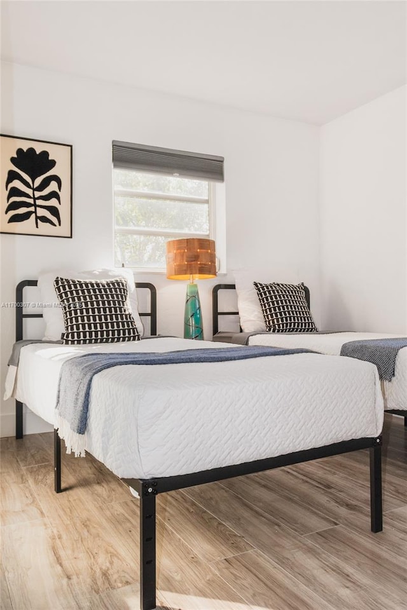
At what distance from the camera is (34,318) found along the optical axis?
333 cm

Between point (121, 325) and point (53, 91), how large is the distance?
176 cm

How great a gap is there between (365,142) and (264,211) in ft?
3.23

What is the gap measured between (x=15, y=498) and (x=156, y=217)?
241cm

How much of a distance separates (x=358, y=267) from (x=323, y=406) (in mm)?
2728

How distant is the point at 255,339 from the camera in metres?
3.40

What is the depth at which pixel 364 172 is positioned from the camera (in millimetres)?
4098

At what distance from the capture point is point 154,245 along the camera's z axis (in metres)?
3.94

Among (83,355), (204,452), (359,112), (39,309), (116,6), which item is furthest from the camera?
(359,112)

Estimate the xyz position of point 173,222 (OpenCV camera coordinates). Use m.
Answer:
(-0.24, -0.67, 4.03)

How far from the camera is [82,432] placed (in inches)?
65.8

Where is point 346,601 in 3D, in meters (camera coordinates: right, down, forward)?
(0.39, 0.80, 1.34)

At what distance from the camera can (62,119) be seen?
3.47 metres

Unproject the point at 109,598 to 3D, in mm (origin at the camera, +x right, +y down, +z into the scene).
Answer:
(-262, 815, 1381)

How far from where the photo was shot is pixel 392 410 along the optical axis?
2443mm

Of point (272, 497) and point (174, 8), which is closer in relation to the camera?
point (272, 497)

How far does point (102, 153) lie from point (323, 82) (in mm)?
1701

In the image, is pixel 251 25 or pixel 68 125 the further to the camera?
pixel 68 125

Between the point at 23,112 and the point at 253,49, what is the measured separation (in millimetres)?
1573

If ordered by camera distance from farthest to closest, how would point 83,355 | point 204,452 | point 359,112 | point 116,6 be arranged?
point 359,112
point 116,6
point 83,355
point 204,452

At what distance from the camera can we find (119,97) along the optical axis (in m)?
3.66

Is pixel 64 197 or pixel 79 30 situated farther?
pixel 64 197

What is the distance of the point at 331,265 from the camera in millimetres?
4465
